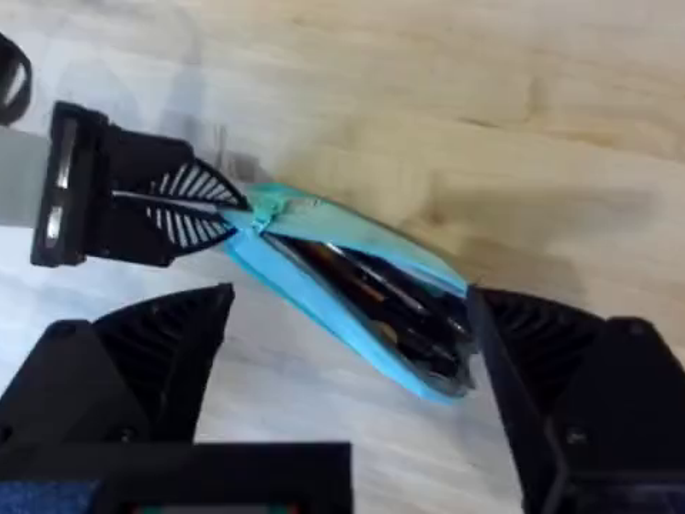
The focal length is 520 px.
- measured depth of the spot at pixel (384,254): 34.8 cm
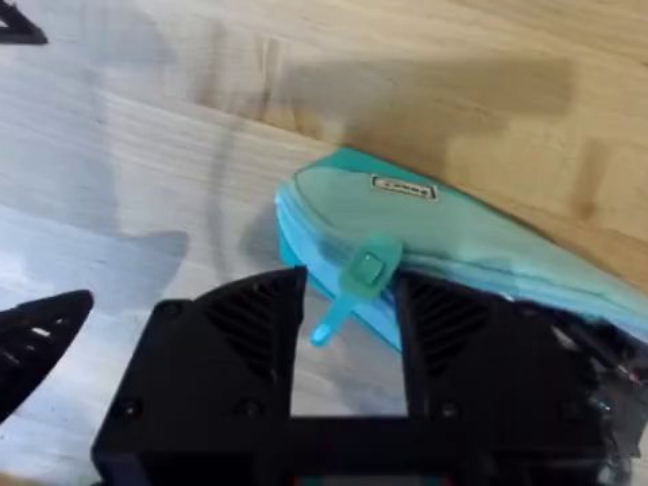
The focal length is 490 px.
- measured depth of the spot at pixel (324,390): 31.8 cm
